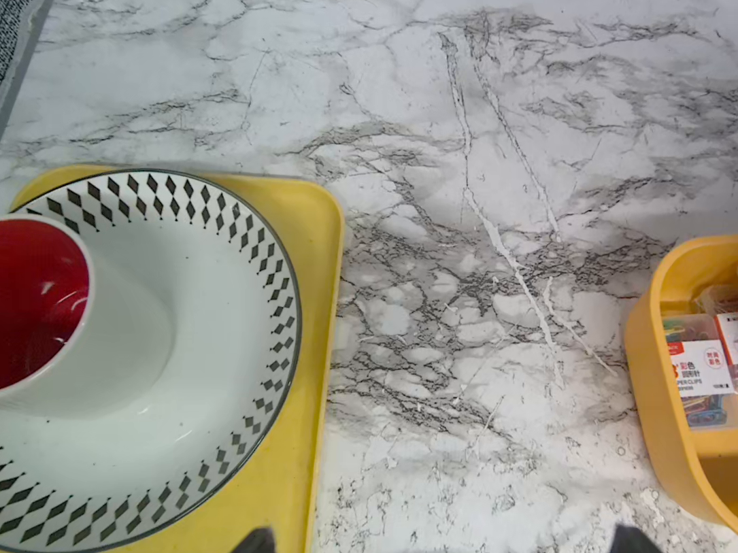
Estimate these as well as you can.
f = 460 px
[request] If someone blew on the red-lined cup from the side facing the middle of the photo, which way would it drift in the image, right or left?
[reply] left
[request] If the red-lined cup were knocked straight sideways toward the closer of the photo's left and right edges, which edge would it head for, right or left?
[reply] left
